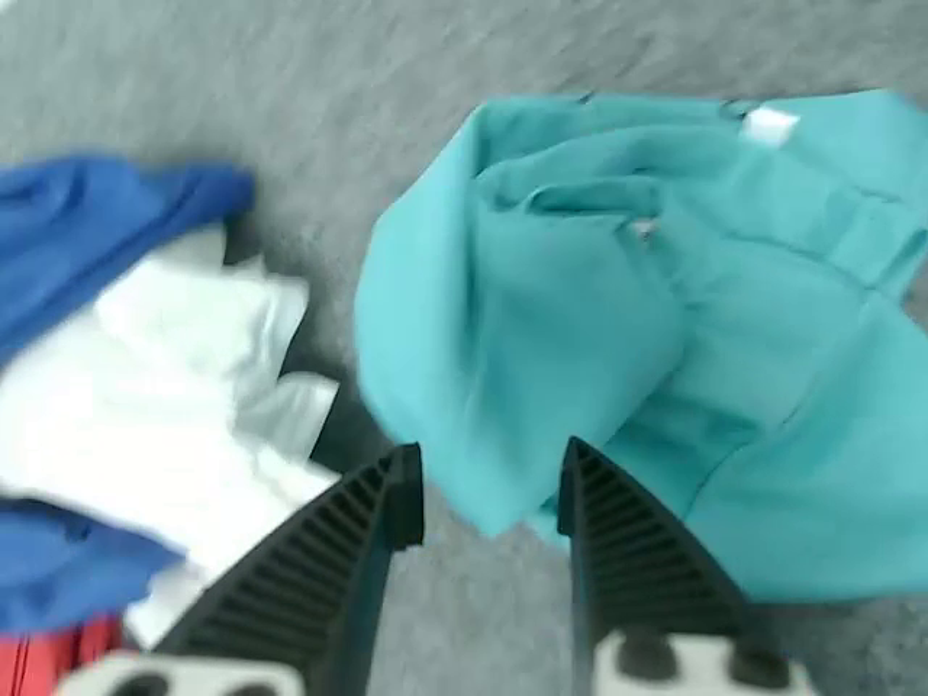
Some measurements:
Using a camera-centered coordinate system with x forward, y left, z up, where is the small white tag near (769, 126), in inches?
(8.8, -4.1, 3.0)
